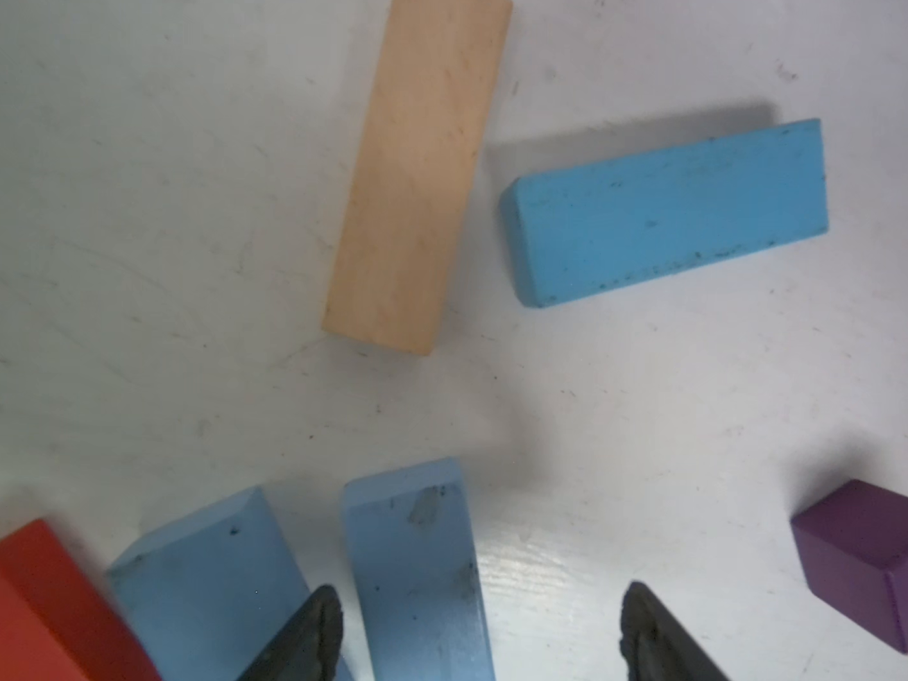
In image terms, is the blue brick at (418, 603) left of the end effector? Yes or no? Yes
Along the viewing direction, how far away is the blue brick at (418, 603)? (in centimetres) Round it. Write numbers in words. Eleven centimetres
